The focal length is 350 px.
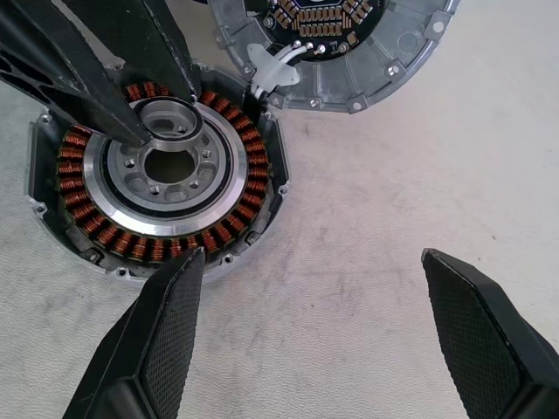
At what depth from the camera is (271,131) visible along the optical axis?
0.12 meters

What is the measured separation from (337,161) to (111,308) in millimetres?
103

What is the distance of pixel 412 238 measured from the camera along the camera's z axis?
0.471 ft

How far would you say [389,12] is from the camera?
0.308 ft

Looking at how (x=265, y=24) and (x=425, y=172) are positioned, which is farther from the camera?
(x=425, y=172)

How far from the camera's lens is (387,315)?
0.422 feet

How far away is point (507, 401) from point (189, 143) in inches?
4.07

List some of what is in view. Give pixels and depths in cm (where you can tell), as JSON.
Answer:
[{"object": "motor housing", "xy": [167, 196], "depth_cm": 11.2}, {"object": "small dark-rimmed ring", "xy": [170, 119]}]

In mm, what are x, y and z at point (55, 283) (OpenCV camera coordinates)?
(-68, 23, 106)

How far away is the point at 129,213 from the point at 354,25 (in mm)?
87

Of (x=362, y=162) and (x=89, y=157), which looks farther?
(x=362, y=162)

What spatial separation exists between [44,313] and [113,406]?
62 millimetres

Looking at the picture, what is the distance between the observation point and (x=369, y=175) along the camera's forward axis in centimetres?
15.1

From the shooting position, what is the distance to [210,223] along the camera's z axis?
0.11 metres

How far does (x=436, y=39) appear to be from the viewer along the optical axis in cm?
9.0

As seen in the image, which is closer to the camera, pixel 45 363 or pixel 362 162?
pixel 45 363

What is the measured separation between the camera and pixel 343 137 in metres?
0.15

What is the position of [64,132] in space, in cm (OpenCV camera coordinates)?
(-7.0, -2.6, 11.2)
